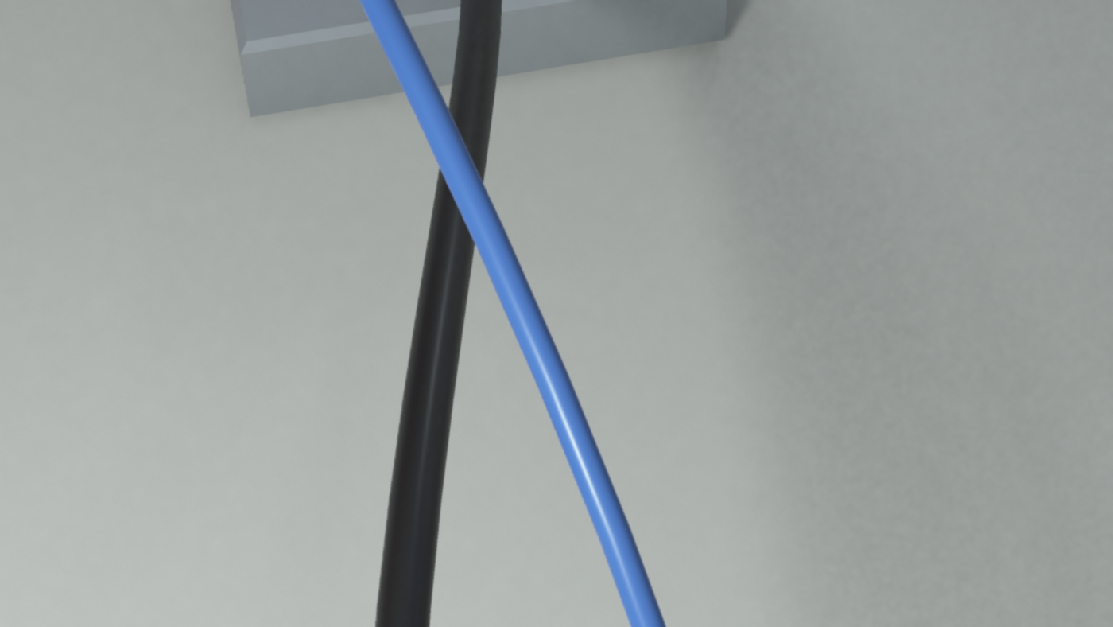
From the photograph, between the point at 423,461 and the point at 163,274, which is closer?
the point at 423,461

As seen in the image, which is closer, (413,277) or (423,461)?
(423,461)

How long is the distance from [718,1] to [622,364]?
9.3 cm

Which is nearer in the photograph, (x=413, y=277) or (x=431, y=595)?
(x=431, y=595)

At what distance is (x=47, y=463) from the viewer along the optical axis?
0.784 meters

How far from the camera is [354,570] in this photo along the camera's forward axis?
76.9cm

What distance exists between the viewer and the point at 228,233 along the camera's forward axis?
81.5 cm

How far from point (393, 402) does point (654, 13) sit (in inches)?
4.49

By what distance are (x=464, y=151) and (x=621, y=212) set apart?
246 millimetres

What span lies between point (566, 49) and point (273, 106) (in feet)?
0.233

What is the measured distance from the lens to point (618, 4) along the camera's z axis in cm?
81.8

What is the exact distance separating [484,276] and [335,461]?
0.192ft

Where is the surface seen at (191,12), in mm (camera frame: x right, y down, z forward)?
(-89, -73, 848)

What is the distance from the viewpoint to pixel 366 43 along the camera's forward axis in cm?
81.3

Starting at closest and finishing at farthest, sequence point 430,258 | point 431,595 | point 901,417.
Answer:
point 431,595 → point 430,258 → point 901,417

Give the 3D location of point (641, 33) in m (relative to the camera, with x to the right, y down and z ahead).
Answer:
(0.020, -0.067, 0.830)

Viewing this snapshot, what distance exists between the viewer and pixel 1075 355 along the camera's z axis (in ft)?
2.608

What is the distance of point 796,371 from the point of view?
31.25 inches

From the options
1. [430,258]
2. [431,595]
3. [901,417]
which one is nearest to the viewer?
[431,595]

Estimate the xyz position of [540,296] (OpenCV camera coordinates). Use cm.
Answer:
(-0.4, -0.4, 80.5)

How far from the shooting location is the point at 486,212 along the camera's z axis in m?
0.568

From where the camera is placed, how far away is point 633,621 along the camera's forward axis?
0.560 meters

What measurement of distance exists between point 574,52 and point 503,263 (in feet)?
0.892
